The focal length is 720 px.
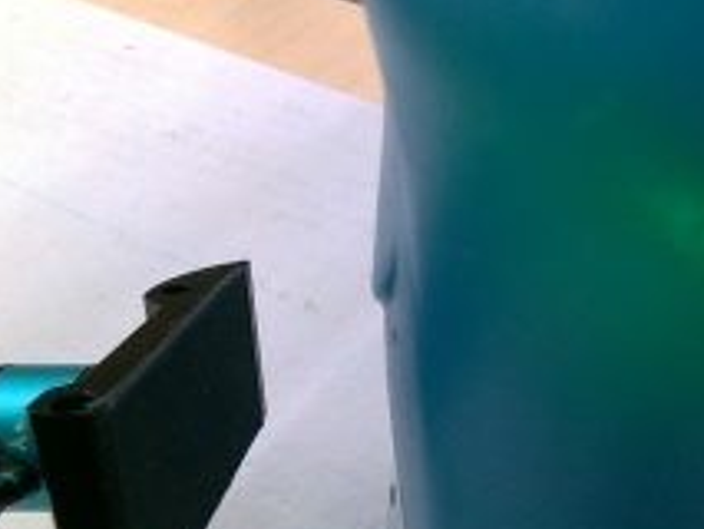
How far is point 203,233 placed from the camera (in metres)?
0.259

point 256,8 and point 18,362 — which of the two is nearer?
point 18,362

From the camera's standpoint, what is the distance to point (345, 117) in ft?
1.028

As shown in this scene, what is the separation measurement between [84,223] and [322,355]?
4.05 inches

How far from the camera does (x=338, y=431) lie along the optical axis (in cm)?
19.7

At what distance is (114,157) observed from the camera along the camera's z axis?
0.295 meters

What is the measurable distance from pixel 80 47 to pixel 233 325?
0.311 metres

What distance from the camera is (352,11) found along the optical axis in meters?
0.422

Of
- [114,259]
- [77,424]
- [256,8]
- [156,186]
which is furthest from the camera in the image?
[256,8]

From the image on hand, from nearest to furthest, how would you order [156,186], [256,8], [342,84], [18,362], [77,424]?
1. [77,424]
2. [18,362]
3. [156,186]
4. [342,84]
5. [256,8]

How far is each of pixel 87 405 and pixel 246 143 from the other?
9.44 inches

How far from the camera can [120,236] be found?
0.852 ft

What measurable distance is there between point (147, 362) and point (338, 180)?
211 millimetres

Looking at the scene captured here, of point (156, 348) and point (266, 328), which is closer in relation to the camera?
point (156, 348)

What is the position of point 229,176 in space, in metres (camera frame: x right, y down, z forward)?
(-0.045, -0.033, 0.284)

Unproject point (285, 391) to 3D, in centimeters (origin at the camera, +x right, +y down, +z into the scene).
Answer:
(-1.8, 3.6, 20.8)

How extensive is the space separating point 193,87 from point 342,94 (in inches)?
2.54

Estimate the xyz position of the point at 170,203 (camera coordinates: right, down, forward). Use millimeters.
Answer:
(-63, -22, 272)

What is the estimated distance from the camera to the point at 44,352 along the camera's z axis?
0.223 metres

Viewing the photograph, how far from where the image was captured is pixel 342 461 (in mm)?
191

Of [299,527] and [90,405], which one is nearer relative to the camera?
[90,405]

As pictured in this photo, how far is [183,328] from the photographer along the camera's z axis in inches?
3.19

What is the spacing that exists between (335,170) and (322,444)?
124 mm
